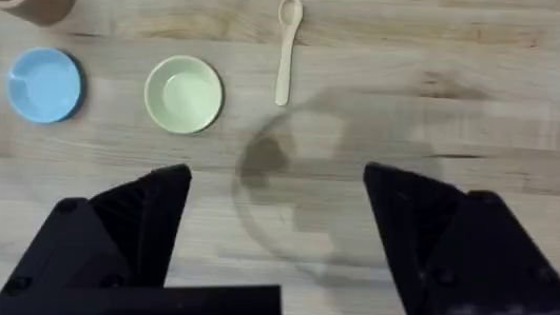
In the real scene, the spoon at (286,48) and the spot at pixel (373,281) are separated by 25.7 centimeters, point to point.
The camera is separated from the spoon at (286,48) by 38.8 centimeters.
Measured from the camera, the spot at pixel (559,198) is 39.2 centimeters away.
